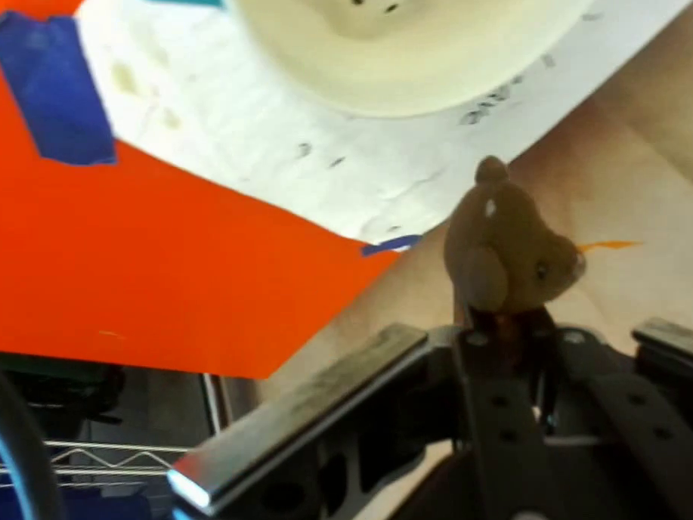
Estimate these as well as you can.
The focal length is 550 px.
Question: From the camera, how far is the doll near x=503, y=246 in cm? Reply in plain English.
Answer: Close to 13.0 centimetres.

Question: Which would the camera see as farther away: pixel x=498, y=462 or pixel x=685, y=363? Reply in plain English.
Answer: Pixel x=685, y=363 is further away.

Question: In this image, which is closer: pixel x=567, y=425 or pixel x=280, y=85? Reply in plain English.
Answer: The closer one is pixel x=567, y=425.

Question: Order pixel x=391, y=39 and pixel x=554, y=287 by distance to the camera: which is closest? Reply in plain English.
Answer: Pixel x=554, y=287 is nearer.

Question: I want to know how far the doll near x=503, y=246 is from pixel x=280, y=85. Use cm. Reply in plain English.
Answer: Estimated: 13.6 centimetres.

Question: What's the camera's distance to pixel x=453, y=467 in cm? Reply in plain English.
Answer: Roughly 8.6 centimetres from the viewpoint.

